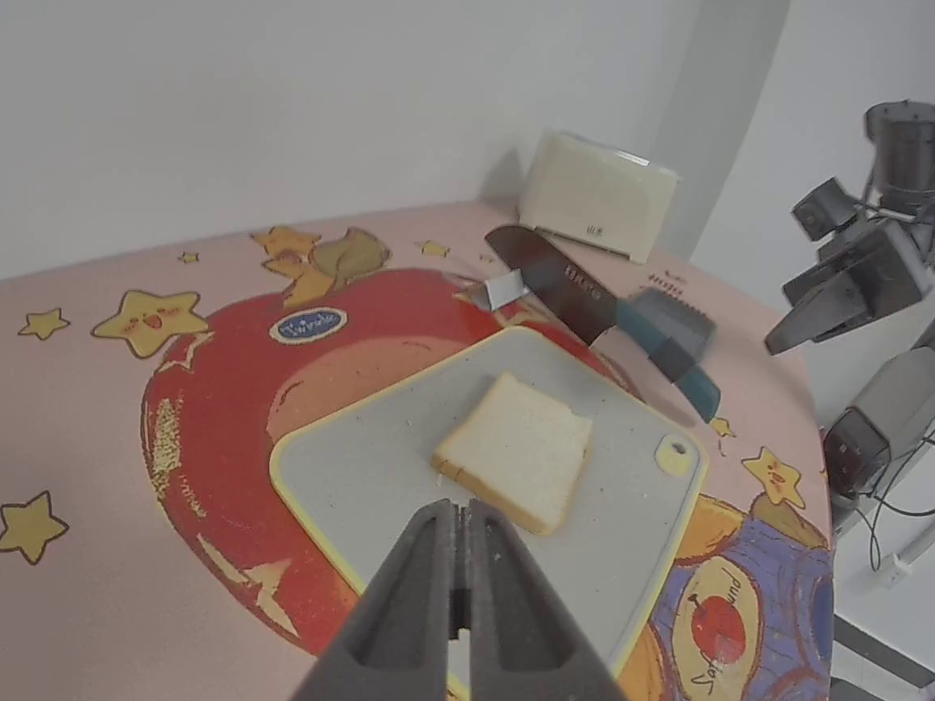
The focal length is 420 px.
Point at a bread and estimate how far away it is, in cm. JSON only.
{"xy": [518, 452], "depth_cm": 23.3}
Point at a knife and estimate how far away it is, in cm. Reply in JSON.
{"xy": [583, 303], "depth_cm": 37.3}
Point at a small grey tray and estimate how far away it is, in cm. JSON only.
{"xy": [352, 474], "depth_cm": 20.5}
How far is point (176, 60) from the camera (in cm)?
27.9
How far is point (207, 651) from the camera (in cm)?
11.5
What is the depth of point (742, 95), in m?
1.147
